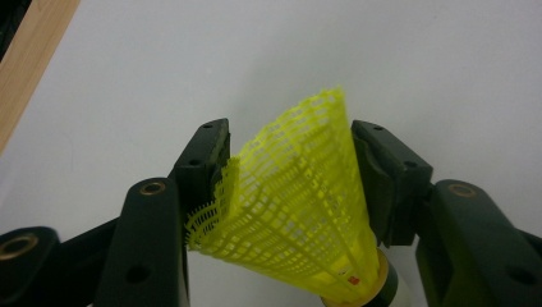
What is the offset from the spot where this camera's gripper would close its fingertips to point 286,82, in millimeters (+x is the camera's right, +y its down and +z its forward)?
(-2, -38, 31)

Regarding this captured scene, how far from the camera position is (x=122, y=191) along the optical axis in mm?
173

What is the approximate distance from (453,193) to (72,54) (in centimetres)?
24.8

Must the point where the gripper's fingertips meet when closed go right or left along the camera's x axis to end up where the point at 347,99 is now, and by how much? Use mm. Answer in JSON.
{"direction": "right", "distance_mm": 26}

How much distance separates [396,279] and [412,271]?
0.025 meters

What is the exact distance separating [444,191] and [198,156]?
0.069 metres

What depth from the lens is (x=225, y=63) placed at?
156 mm

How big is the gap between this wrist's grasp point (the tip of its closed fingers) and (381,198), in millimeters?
39

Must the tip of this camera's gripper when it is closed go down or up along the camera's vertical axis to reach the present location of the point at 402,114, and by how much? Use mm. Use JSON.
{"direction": "up", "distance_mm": 19}

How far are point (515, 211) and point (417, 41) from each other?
79 mm

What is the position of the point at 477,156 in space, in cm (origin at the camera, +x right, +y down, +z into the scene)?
(8.3, 0.1, 11.1)

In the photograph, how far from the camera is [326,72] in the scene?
0.445ft

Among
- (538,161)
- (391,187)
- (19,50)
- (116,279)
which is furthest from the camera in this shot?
(19,50)

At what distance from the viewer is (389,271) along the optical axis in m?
0.090

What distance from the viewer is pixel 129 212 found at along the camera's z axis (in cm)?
6.5

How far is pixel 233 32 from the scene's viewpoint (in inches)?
6.16

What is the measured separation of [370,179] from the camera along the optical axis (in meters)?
0.088

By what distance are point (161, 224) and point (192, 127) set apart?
104 millimetres

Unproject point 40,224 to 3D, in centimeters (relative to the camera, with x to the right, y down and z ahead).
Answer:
(-16.3, 5.0, 19.5)

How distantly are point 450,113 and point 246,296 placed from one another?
0.127 meters

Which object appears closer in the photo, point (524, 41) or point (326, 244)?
point (326, 244)

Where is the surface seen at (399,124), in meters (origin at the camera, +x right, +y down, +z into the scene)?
(0.057, -0.013, 0.122)

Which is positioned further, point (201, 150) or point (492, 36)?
point (492, 36)

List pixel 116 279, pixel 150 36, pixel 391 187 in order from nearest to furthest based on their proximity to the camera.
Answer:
pixel 116 279 < pixel 391 187 < pixel 150 36

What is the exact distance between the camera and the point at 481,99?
0.112 metres

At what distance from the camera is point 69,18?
216 millimetres

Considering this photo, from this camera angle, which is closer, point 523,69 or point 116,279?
point 116,279
